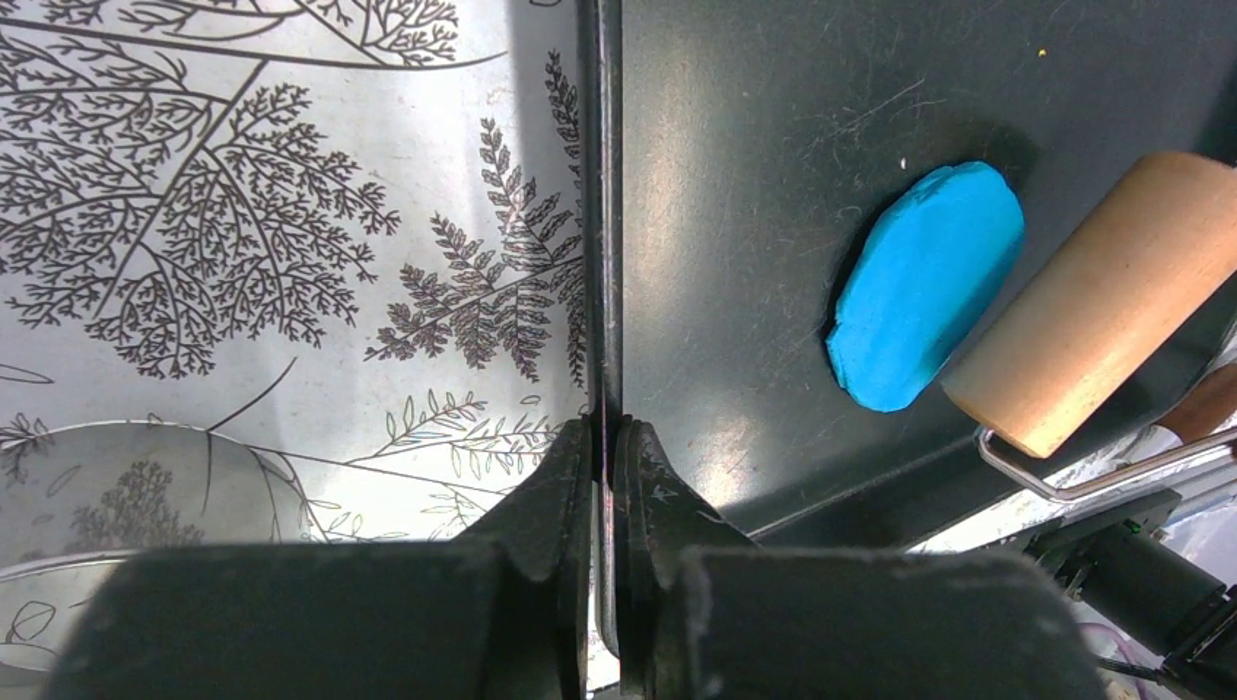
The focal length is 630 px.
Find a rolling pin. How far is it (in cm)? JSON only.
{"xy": [1144, 261], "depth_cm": 18.0}
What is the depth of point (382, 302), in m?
0.127
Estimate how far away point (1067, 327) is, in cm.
19.1
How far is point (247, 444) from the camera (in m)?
0.128
